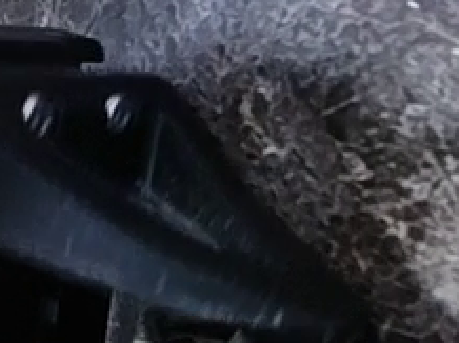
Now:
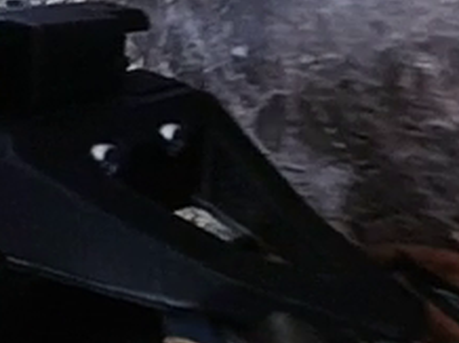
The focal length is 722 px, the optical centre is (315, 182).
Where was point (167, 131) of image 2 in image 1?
moved
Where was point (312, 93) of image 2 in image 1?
hidden
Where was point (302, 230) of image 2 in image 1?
moved
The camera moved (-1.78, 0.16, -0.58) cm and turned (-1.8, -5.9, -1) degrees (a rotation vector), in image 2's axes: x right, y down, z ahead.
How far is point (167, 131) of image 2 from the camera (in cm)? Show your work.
Match in image 1: it moved, so can't triangulate
Depth by eye ≈ 15.1 cm
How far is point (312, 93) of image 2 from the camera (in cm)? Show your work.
Match in image 1: hidden, so can't triangulate
Depth by eye ≈ 17.7 cm
